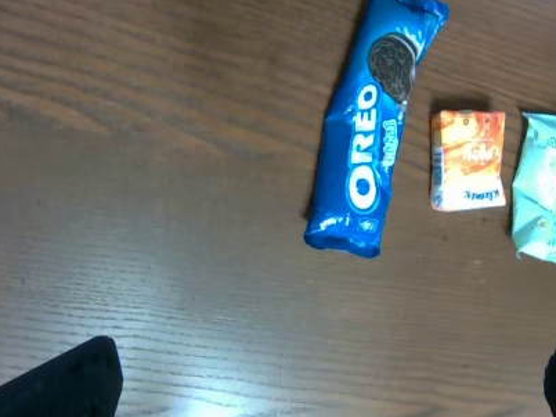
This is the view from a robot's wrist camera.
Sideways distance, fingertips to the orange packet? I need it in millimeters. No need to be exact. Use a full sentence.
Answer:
The off-center distance of the orange packet from the gripper centerline is 101 mm to the right.
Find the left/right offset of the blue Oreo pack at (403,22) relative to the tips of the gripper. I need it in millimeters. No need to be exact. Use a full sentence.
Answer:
The TCP must translate sideways to align with the blue Oreo pack, by 49 mm to the right.
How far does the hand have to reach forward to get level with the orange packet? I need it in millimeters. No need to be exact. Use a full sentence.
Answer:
Counting only the direction the gripper points, the orange packet is ahead of the jaw tips by 250 mm.
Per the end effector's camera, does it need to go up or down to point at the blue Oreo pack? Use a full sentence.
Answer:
To be aimed dead at the blue Oreo pack, I should move in my camera view up.
